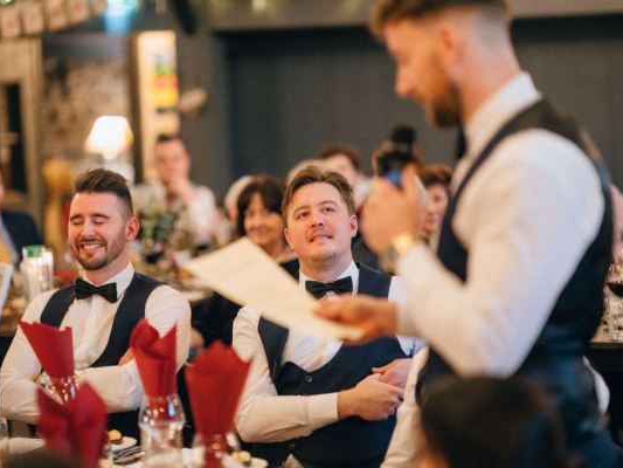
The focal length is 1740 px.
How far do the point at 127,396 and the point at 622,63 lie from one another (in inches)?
337

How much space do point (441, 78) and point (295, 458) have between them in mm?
2326

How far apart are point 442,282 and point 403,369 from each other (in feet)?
7.23

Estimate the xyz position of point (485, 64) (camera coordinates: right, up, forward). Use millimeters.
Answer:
(288, 280, 2890)

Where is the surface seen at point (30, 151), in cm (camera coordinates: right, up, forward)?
(-222, 65, 1379)

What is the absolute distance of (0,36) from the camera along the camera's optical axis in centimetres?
1236

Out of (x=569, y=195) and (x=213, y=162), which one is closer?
(x=569, y=195)

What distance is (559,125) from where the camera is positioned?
2.90 metres

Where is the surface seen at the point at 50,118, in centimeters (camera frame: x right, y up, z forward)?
(-290, 128, 1939)

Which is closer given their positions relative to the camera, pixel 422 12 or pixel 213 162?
pixel 422 12

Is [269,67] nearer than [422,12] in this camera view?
No

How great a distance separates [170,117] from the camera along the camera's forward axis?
57.4 feet

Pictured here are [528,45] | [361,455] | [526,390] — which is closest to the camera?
[526,390]

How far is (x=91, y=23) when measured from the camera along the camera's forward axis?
1459 centimetres

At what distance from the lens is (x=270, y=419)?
491 cm

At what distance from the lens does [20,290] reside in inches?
313

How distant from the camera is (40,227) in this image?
45.0 feet

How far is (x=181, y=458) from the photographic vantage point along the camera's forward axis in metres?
3.64

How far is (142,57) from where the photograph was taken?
53.0 feet

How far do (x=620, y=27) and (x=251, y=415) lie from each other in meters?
8.49

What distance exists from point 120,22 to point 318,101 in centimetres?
173

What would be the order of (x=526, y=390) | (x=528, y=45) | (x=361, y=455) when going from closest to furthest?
(x=526, y=390) < (x=361, y=455) < (x=528, y=45)

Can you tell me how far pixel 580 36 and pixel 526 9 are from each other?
0.72 meters
